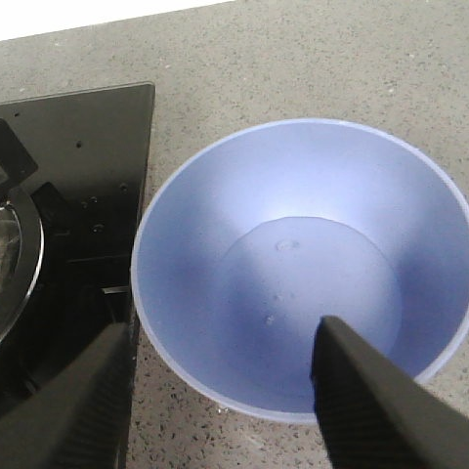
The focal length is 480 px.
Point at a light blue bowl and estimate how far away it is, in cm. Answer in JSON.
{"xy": [301, 220], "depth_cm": 28.6}
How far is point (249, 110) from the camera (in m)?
0.370
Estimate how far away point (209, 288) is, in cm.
27.1
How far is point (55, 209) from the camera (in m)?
0.339
